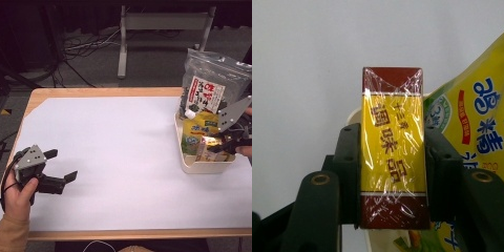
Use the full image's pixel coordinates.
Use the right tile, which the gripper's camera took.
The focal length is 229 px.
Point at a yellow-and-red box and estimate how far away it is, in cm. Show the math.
Pixel: (393, 150)
Edges: (390, 69), (395, 228)
Apparent size = √((395 − 390)² + (228 − 69)²) = 159 px
Physical size ≈ 6.3 cm
Depth = focal length × physical size ÷ apparent size = 229 × 6.3 ÷ 159 = 9.1 cm
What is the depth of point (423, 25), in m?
0.308
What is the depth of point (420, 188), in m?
0.086
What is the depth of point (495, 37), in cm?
32.4
